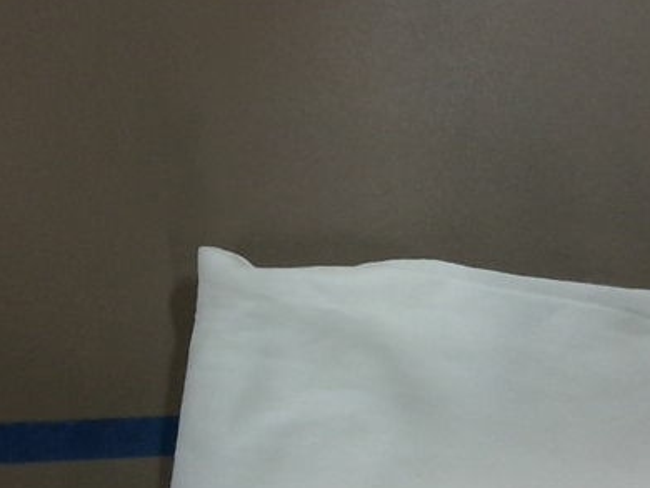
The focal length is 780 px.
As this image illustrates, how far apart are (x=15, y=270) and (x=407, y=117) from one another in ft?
0.405

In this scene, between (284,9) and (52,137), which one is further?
(284,9)

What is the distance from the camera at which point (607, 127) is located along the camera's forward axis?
25.6cm

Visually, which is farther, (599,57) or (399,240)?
(599,57)

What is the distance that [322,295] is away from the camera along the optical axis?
8.21 inches

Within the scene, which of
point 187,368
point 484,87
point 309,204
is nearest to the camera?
point 187,368

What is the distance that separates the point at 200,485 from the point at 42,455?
0.133ft

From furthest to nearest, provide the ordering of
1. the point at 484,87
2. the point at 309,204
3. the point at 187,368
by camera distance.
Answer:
the point at 484,87 > the point at 309,204 > the point at 187,368

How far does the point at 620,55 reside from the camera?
10.39 inches

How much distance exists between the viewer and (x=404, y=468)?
20.7 cm

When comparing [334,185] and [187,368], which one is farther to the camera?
[334,185]

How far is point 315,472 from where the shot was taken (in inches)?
7.93

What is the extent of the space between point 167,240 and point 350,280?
5.2cm

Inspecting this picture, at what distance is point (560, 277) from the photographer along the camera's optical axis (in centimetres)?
23.8

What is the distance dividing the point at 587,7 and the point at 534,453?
15.1 centimetres

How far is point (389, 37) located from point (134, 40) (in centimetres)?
8.0

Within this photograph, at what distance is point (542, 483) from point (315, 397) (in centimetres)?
6.6

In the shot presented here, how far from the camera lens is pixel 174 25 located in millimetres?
231

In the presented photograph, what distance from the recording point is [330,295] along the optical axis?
0.209 m

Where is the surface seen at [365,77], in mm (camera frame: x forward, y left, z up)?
(241, -13, 52)

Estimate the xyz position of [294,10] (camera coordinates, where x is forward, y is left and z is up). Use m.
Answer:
(0.241, 0.010, 0.074)

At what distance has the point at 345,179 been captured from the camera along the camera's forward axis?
0.758 ft

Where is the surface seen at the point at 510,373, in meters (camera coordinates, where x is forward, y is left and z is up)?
(0.218, -0.051, -0.036)
